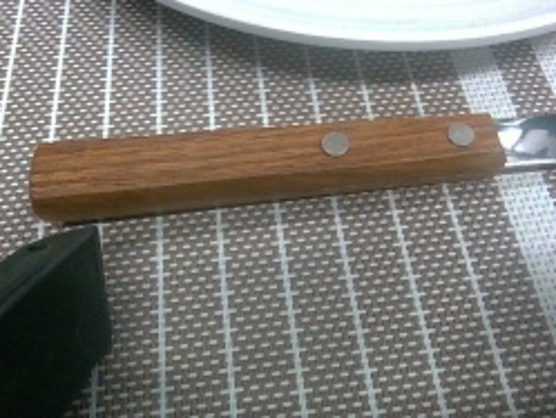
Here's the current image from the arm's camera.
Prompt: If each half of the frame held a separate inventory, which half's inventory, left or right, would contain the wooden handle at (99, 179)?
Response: left

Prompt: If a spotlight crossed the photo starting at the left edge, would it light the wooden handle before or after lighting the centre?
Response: before

